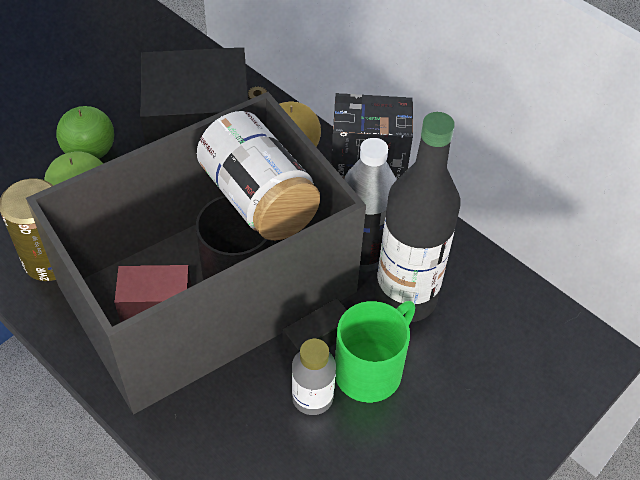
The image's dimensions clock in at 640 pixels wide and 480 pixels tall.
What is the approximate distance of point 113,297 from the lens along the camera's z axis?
3.564 ft

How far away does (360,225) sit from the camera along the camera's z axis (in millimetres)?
991

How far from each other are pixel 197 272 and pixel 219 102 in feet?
0.73

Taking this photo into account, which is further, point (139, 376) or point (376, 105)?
point (376, 105)

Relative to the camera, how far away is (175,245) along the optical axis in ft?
3.72

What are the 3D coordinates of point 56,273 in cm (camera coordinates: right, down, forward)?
(-30.3, 3.8, 104.4)

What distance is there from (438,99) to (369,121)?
1.786 ft

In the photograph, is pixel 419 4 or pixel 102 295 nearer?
pixel 102 295

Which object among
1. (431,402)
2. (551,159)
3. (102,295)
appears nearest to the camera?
(431,402)

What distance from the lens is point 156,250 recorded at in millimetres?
1129

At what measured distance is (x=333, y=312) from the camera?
1041mm

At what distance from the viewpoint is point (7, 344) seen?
2092 millimetres

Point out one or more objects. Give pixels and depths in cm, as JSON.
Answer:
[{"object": "block", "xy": [148, 287], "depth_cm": 104.3}, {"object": "jar", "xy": [258, 175], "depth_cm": 94.8}]

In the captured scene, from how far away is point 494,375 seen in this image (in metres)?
1.04

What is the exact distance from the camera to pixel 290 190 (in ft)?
3.08

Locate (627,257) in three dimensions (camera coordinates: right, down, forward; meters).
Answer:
(0.496, 0.028, 1.465)

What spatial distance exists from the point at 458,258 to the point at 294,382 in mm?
292

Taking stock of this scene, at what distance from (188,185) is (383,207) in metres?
0.24
